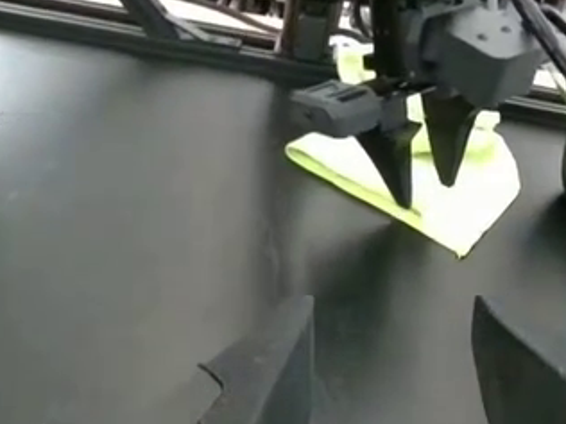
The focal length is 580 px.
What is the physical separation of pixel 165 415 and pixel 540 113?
61.4cm

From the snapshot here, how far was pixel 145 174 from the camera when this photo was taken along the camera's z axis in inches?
16.15

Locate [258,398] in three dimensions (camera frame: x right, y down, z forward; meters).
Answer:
(-0.003, 0.021, 0.067)

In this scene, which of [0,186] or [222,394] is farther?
[0,186]

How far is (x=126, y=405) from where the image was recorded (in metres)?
0.262

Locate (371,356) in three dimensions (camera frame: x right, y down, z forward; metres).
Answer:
(0.047, 0.076, 0.303)

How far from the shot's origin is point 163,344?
0.292m

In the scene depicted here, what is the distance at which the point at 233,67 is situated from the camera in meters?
0.580

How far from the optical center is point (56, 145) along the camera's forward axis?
422 mm

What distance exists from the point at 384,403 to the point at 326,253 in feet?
0.373

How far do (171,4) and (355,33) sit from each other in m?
0.238

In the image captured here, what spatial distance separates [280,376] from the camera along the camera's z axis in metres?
0.074

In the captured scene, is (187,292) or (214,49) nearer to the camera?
(187,292)

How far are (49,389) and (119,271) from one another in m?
0.081

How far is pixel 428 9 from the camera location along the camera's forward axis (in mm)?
322

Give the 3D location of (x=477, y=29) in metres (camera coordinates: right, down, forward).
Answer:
(0.104, -0.098, 0.303)

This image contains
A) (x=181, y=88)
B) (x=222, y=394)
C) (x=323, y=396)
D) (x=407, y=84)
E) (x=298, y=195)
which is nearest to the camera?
(x=222, y=394)

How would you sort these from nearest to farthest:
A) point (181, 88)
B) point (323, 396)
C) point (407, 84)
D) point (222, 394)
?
point (222, 394), point (323, 396), point (407, 84), point (181, 88)

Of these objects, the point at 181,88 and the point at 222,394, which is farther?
the point at 181,88

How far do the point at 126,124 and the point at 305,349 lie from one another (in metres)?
0.403

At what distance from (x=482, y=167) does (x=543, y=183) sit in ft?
0.199

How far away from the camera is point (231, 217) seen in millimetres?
384

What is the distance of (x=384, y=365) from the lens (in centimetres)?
29.9
